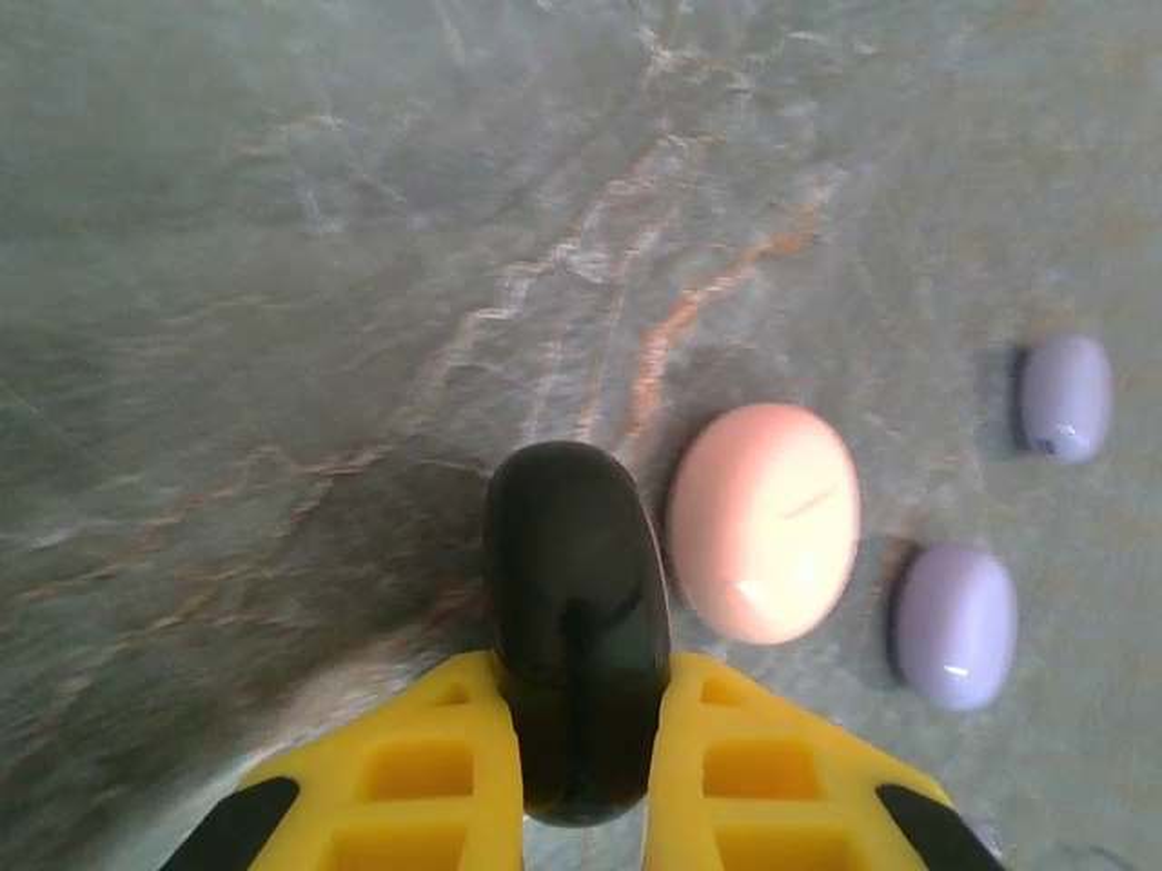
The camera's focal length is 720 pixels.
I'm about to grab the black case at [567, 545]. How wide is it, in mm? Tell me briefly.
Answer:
Measured across, the black case at [567, 545] comes to 20 millimetres.
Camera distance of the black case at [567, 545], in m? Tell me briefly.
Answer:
The black case at [567, 545] appears at a camera distance of 0.079 metres.
